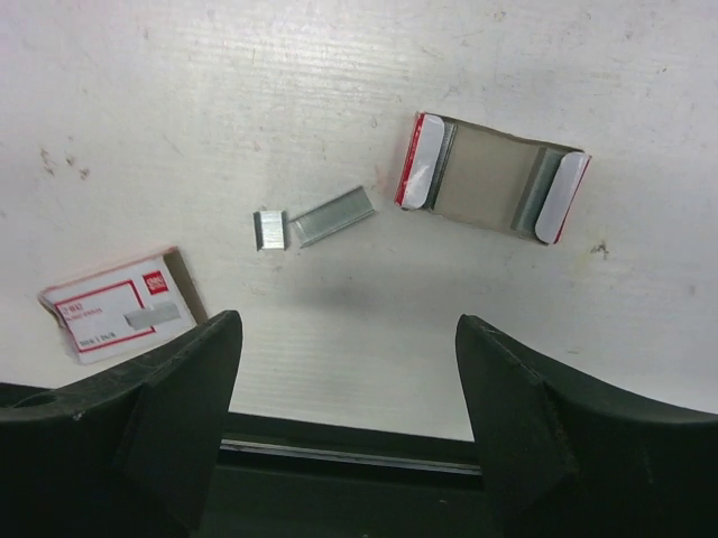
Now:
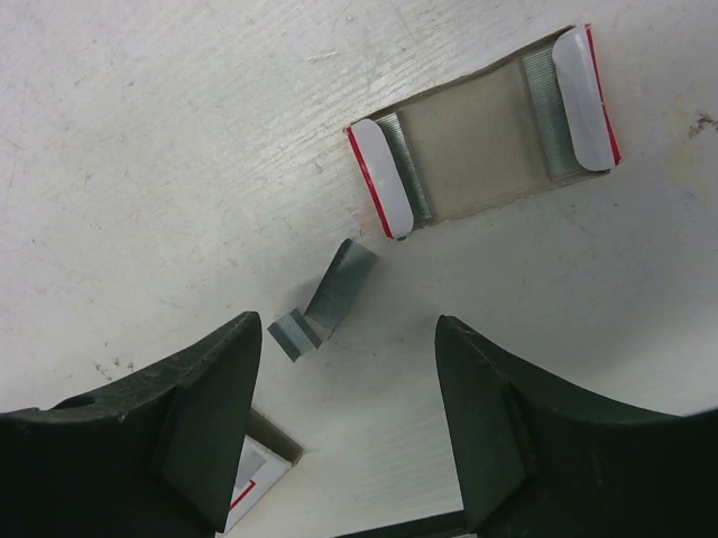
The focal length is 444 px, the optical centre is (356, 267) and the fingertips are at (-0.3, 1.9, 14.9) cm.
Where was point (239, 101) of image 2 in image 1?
[350, 34]
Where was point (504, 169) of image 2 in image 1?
[489, 206]
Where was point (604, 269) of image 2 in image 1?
[503, 301]
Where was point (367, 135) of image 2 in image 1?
[432, 127]
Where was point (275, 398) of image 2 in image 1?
[214, 271]
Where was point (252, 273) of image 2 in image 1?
[267, 164]
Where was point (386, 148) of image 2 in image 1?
[439, 145]
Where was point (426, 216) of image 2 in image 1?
[428, 205]
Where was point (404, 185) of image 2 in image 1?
[432, 176]
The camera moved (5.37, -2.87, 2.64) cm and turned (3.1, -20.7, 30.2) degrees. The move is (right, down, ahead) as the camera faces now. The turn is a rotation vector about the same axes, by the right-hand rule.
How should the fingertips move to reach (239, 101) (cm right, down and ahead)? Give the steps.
In image 1: (350, 34)
Lens distortion: small
With the camera's turn undone = (350, 34) rotated by (-3.1, 20.7, -30.2) degrees = (394, 53)
Parallax in x = 394 − 239 = 155 px
Pixels from centre = 394 − 356 = 38 px
Depth = (focal length × move right − pixels from centre × move ahead) ÷ parallax = (444 × 5.37 − 38 × 2.64) ÷ 155 = (2384.28 − 100.32) ÷ 155 = 2283.96 ÷ 155 = 14.7 cm
Right of the camera = (x − centre x) × depth ÷ focal length = (239 − 356) × 14.7 ÷ 444 = -3.9 cm
Down from the camera = (y − centre y) × depth ÷ focal length = (101 − 267) × 14.7 ÷ 444 = -5.5 cm
From the fingertips = (right, down, depth) − fingertips = (-3.9, -5.5, 14.7) − (-0.3, 1.9, 14.9) = (-3.6, -7.4, -0.2) cm
Would closing now pinch that exact spot? no
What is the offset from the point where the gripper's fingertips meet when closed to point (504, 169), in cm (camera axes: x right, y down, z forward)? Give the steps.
In image 1: (489, 206)
Lens distortion: small
With the camera's turn undone = (489, 206) rotated by (-3.1, 20.7, -30.2) degrees = (628, 106)
Parallax in x = 628 − 504 = 124 px
Pixels from centre = 628 − 356 = 272 px
Depth = (focal length × move right − pixels from centre × move ahead) ÷ parallax = (444 × 5.37 − 272 × 2.64) ÷ 124 = (2384.28 − 718.08) ÷ 124 = 1666.2 ÷ 124 = 13.4 cm
Right of the camera = (x − centre x) × depth ÷ focal length = (504 − 356) × 13.4 ÷ 444 = 4.5 cm
Down from the camera = (y − centre y) × depth ÷ focal length = (169 − 267) × 13.4 ÷ 444 = -3.0 cm
From the fingertips = (right, down, depth) − fingertips = (4.5, -3.0, 13.4) − (-0.3, 1.9, 14.9) = (4.8, -4.9, -1.5) cm
Would closing now pinch that exact spot? no
